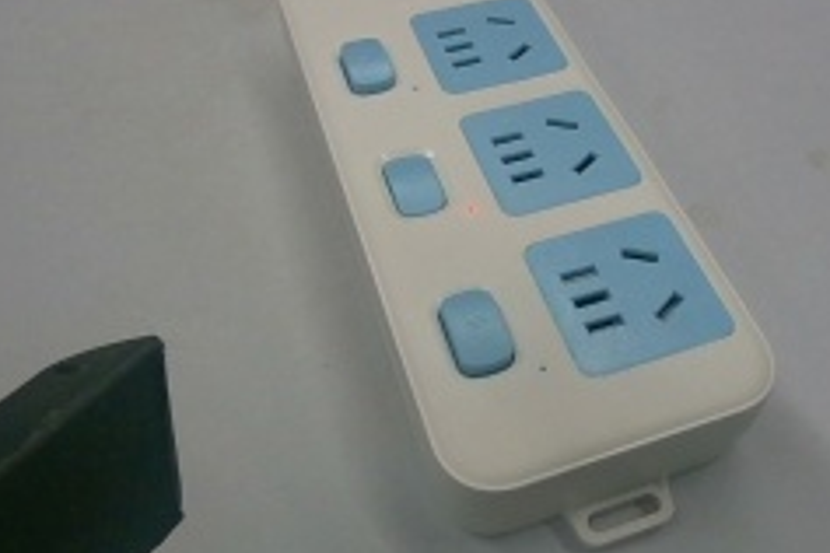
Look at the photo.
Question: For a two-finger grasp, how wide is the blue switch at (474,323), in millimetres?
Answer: 11 mm.

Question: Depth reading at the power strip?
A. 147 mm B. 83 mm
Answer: A

